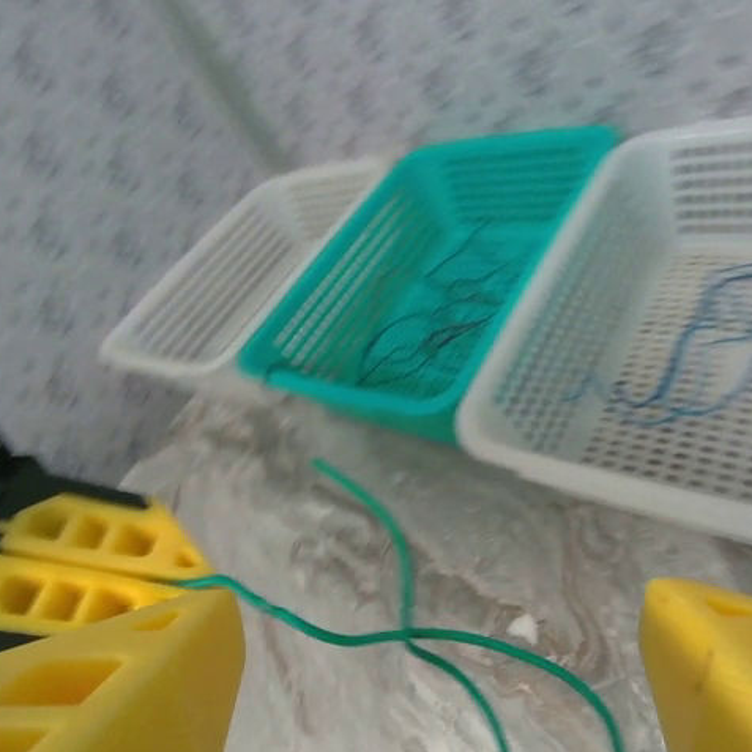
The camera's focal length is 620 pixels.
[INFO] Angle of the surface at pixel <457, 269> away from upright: 90 degrees
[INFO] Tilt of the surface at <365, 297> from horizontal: 79 degrees
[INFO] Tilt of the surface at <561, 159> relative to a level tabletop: 78 degrees
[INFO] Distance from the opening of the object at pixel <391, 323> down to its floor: 10 centimeters
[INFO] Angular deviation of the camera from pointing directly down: 52 degrees
